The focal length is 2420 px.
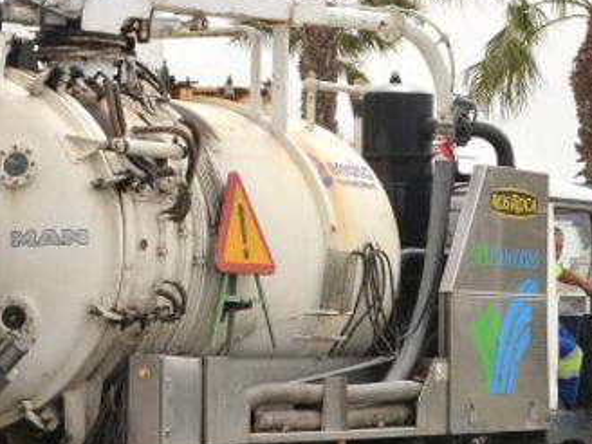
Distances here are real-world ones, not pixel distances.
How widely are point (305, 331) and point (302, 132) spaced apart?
1.34 m

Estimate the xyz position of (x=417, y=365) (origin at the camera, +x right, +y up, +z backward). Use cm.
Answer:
(74, -87, -1468)

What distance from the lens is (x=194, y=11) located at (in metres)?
13.6

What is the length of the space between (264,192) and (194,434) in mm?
1743

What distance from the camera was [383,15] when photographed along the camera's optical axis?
15401 mm

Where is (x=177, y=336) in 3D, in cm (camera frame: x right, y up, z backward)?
(-60, -59, -1240)

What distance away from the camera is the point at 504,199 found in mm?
15461

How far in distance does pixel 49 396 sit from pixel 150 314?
638 millimetres

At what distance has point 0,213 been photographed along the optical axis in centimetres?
1191

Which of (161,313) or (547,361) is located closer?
(161,313)

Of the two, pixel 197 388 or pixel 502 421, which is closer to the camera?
pixel 197 388

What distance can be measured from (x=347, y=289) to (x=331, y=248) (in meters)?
0.31

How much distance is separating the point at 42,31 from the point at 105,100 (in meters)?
0.82

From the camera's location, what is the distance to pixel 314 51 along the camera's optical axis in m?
30.2

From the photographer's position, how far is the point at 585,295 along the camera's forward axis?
17008mm

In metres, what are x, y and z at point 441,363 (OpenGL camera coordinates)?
(0.88, -0.86, -14.66)

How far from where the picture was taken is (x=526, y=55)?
1260 inches

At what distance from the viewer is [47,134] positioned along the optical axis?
11995 millimetres

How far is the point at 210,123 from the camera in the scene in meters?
13.3

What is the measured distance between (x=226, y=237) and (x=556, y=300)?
4.12m

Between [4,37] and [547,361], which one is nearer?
[4,37]
